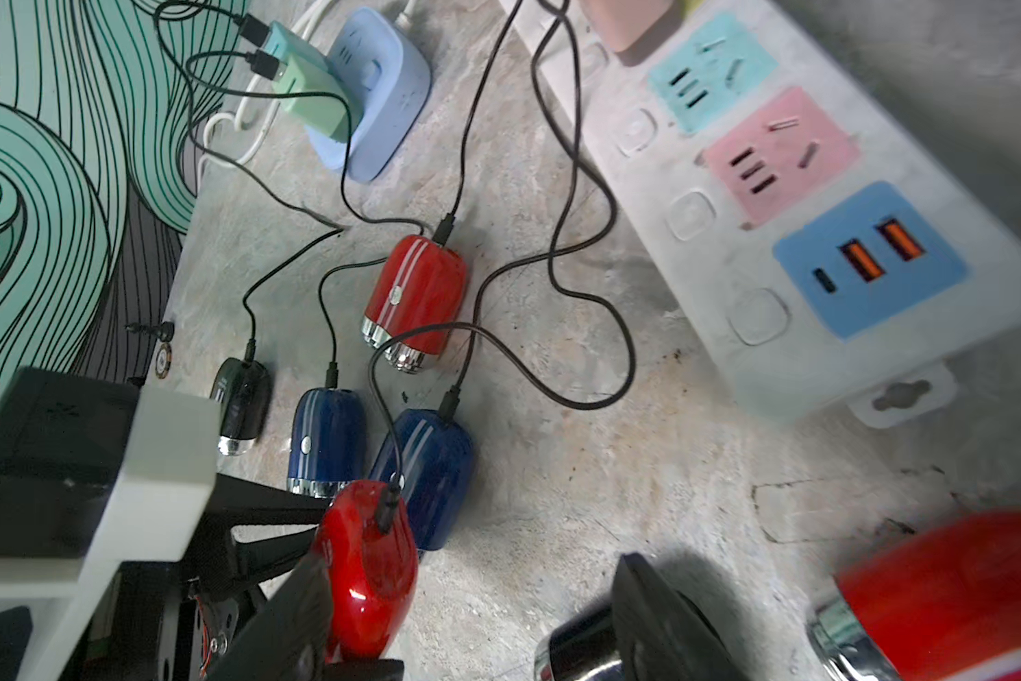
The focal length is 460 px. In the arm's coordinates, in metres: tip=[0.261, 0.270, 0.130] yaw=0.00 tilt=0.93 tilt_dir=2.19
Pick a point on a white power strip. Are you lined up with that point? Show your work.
White power strip: pixel (828, 317)
Spot straight below the gripper: (650, 513)
Error right in the picture ≈ 0.067 m
Error up in the picture ≈ 0.061 m
Picture right, in the arm's axes = (cos(yaw), sin(yaw)) = (cos(0.00), sin(0.00)) = (1.000, 0.000)
Picture up, in the arm's axes = (-sin(yaw), cos(yaw)) = (0.000, 1.000)
Move = error right × picture right + error up × picture up = 0.067 × (1.000, 0.000) + 0.061 × (0.000, 1.000) = (0.067, 0.061) m
New position = tip + move = (0.261, 0.270) + (0.067, 0.061) = (0.328, 0.331) m
Distance to move = √(0.067² + 0.061²) = 0.091 m
Lined up (within 0.02 m)? 0.091 ≥ 0.02, so no
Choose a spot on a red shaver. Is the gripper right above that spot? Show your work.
Red shaver: pixel (371, 557)
Spot straight below the gripper: (650, 513)
Error right in the picture ≈ -0.079 m
Error up in the picture ≈ -0.013 m
Picture right, in the arm's axes = (cos(yaw), sin(yaw)) = (cos(0.00), sin(0.00)) = (1.000, 0.000)
Picture up, in the arm's axes = (-sin(yaw), cos(yaw)) = (0.000, 1.000)
Move = error right × picture right + error up × picture up = -0.079 × (1.000, 0.000) + (-0.013) × (0.000, 1.000) = (-0.079, -0.013) m
New position = tip + move = (0.261, 0.270) + (-0.079, -0.013) = (0.182, 0.257) m
Distance to move = √((-0.079)² + (-0.013)²) = 0.080 m
Lined up (within 0.02 m)? 0.080 ≥ 0.02, so no
